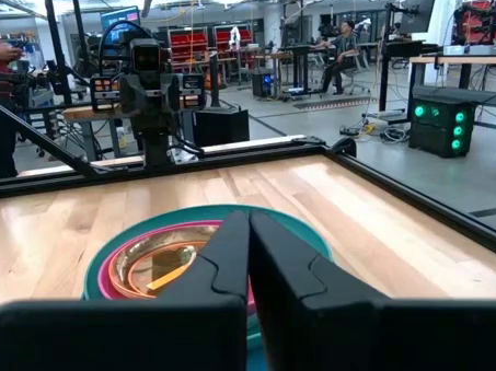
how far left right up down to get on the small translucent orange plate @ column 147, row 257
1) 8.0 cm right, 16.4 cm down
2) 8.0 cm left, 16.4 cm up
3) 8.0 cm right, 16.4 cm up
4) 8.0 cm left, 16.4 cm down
4) 8.0 cm left, 16.4 cm down
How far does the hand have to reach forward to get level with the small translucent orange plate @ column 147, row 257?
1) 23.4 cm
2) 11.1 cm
1) 23.4 cm
